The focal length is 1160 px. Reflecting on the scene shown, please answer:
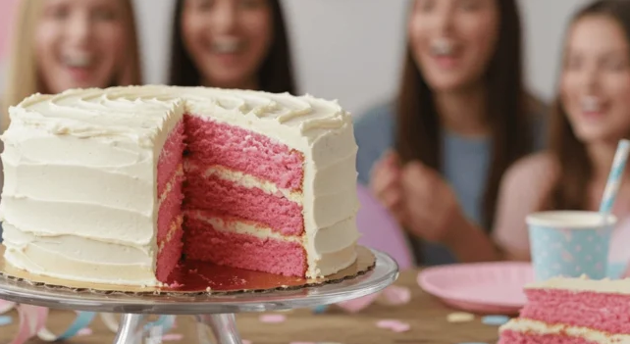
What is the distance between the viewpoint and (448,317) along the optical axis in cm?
212

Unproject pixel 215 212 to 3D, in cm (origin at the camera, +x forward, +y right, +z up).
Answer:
(198, -17, -7)

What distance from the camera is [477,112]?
14.6 ft

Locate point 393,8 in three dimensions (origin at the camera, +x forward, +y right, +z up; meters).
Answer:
(4.93, 0.34, 0.70)

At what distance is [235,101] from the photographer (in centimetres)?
200

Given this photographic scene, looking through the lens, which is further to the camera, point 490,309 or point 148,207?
point 490,309

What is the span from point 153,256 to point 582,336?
67 cm

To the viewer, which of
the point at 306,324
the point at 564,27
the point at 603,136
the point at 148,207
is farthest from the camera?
the point at 564,27

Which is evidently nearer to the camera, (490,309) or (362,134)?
(490,309)

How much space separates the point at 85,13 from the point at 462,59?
139cm

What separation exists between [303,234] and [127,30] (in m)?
2.42

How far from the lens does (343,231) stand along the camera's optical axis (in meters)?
1.87

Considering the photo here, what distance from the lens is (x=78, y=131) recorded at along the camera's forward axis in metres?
1.72

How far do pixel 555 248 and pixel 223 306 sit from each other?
0.85m

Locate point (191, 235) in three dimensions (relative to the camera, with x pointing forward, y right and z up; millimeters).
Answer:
(2012, -213, -110)

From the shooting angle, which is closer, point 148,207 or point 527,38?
point 148,207

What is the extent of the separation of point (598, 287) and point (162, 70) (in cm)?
348

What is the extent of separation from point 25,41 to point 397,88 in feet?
4.61

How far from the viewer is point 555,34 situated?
490 cm

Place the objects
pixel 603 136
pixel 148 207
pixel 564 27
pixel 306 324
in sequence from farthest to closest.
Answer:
pixel 564 27 > pixel 603 136 > pixel 306 324 > pixel 148 207

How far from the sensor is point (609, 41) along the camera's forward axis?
403cm

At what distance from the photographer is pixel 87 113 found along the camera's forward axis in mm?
1799

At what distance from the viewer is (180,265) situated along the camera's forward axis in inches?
76.5
